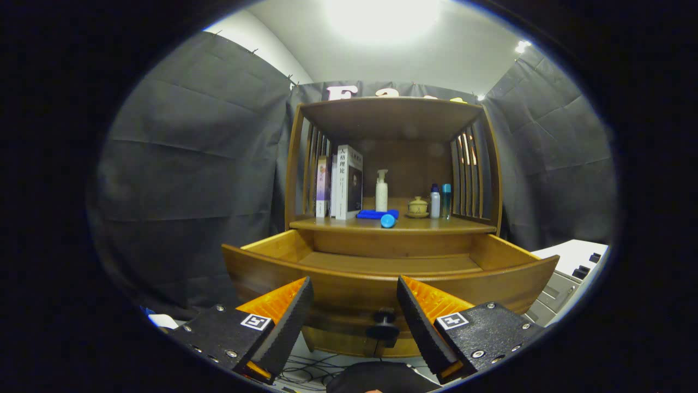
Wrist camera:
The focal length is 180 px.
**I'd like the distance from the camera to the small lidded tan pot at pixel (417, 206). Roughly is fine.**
About 23 in from the camera.

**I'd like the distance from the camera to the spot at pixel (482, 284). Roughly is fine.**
About 6 in from the camera.

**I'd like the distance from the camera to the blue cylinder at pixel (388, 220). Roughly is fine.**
About 15 in from the camera.

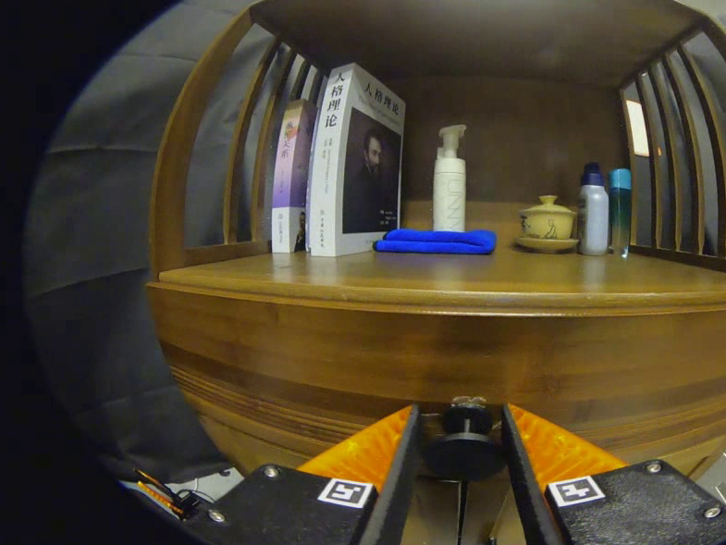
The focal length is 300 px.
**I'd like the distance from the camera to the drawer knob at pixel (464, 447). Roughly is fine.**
About 4 in from the camera.

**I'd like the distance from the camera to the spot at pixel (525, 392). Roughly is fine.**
About 5 in from the camera.

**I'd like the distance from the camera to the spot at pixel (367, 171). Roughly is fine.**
About 14 in from the camera.

